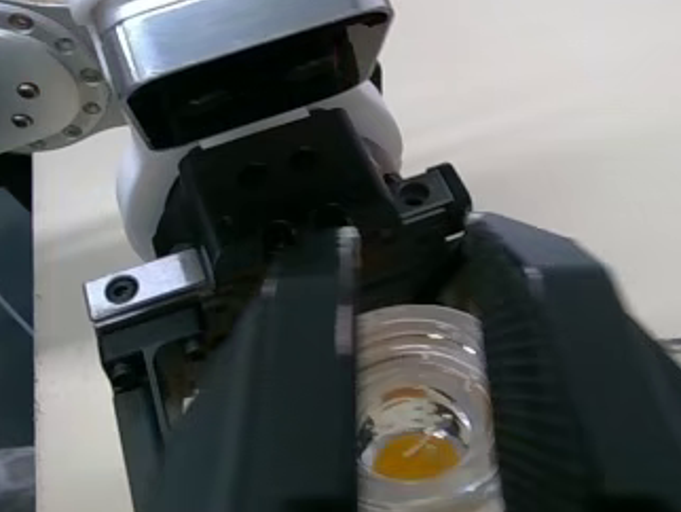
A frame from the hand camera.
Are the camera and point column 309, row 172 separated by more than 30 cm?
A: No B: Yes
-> A
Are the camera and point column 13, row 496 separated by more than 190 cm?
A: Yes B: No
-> B
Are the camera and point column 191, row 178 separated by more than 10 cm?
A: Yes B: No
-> A
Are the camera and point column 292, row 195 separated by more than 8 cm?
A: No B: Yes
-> B
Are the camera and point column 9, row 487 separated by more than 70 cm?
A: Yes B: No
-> A
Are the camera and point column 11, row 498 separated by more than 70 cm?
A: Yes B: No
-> A
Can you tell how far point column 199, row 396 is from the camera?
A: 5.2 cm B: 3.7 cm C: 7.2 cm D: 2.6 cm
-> C
